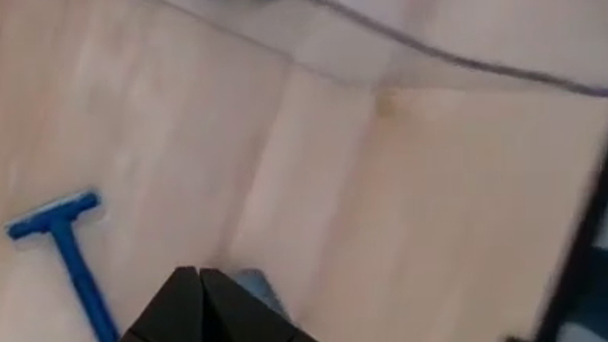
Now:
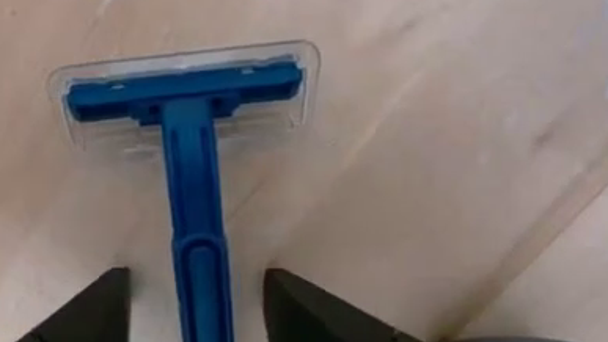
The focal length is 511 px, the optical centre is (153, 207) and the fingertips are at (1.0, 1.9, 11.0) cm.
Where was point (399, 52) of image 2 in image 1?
[136, 173]
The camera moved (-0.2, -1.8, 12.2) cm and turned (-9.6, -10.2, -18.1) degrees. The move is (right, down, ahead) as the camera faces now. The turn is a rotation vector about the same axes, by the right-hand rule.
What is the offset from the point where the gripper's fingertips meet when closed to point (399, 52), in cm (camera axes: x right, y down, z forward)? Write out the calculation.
In image 1: (136, 173)
Lens distortion: small
Without the rotation = (136, 173) rotated by (9.6, 10.2, 18.1) degrees = (253, 96)
Shift in x = 253 - 399 = -146 px
Pixels from centre = 253 - 153 = 100 px
Depth = (focal length * move right - pixels from centre * move ahead) / shift = (511 * (-0.2) - 100 * 12.2) / (-146) = (-102.2 - 1220) / (-146) = -1322.2 / (-146) = 9.1 cm
Right of the camera = (x - centre x) * depth / focal length = (399 - 153) * 9.1 / 511 = 4.4 cm
Down from the camera = (y - centre y) * depth / focal length = (52 - 207) * 9.1 / 511 = -2.8 cm
Offset = (right, down, depth) - fingertips = (4.4, -2.8, 9.1) - (1.0, 1.9, 11.0) = (3.4, -4.7, -1.9) cm
Between the fingers? no
